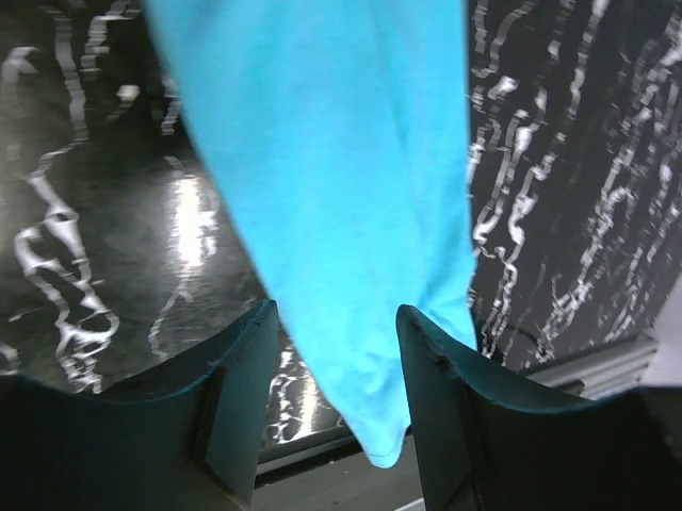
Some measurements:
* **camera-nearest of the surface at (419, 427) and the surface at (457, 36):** The surface at (419, 427)
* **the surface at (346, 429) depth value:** 36.9 cm
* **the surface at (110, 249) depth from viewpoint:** 20.8 cm
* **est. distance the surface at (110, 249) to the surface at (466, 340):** 29.6 cm
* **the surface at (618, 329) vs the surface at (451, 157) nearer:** The surface at (451, 157)
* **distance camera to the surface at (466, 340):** 37.8 cm
